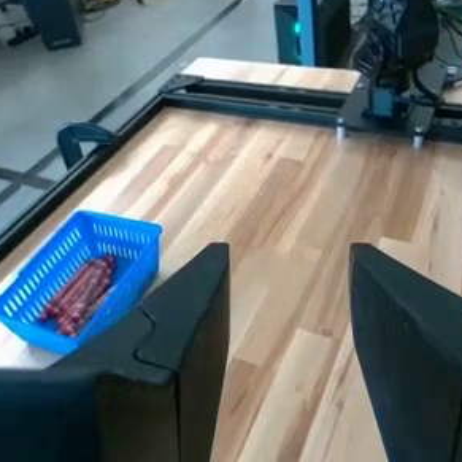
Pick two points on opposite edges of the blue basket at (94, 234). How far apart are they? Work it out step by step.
Physical size ≈ 15.7 cm
Opposite edges: (27, 341), (140, 221)
Size in the image = √((140 - 27)² + (341 - 221)²) = 165 px
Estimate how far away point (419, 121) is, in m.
0.698
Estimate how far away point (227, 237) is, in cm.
59.9
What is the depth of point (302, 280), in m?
0.533
